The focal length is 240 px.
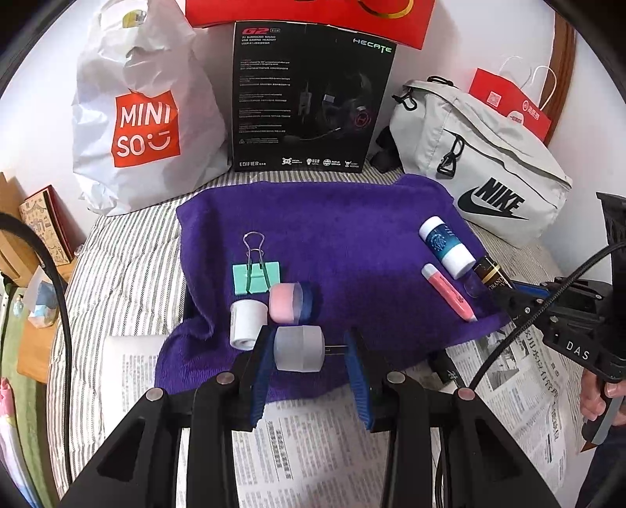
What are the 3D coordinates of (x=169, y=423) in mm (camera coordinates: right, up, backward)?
(-47, -51, -58)

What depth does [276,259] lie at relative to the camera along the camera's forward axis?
0.236 m

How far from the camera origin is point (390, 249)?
0.869ft

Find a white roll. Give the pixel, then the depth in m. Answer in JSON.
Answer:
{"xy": [247, 324], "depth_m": 0.165}

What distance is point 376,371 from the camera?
82 millimetres

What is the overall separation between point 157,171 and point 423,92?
391 mm

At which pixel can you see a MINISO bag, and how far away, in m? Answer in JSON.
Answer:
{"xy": [145, 117], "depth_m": 0.163}

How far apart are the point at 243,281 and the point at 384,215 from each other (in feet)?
0.655

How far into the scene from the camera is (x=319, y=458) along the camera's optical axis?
0.448 feet

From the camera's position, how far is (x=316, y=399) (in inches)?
6.55

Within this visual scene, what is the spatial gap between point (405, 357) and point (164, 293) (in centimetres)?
23.2

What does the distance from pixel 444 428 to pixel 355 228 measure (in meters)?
0.241

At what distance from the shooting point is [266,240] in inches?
9.84

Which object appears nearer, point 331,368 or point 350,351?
point 350,351

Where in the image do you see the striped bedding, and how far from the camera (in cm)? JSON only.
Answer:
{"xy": [129, 254], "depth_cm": 22.5}

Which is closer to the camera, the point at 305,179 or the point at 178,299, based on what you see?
the point at 178,299

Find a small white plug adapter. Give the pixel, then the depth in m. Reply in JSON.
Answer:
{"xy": [299, 349], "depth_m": 0.105}

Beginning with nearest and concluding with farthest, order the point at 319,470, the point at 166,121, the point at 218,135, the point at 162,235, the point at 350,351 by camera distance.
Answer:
1. the point at 350,351
2. the point at 319,470
3. the point at 166,121
4. the point at 162,235
5. the point at 218,135

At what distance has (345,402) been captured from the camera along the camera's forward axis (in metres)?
0.167

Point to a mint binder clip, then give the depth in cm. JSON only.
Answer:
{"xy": [256, 276], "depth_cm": 20.6}

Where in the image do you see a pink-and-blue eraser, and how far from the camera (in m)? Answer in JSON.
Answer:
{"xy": [292, 297], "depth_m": 0.191}

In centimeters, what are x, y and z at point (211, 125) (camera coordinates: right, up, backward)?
(-12.2, 18.3, -24.1)

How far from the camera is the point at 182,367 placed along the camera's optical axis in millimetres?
133
